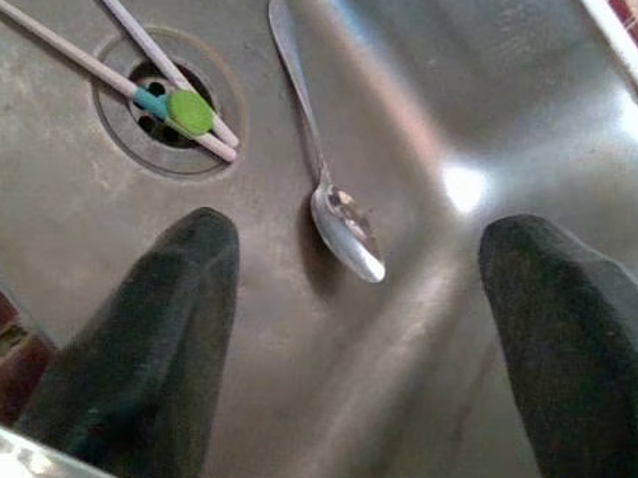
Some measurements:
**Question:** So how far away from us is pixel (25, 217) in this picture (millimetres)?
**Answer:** ~227 mm

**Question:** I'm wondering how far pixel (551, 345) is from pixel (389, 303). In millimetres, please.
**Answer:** ~249 mm

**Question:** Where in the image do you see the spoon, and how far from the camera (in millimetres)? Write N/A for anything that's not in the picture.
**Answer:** (343, 234), 309 mm

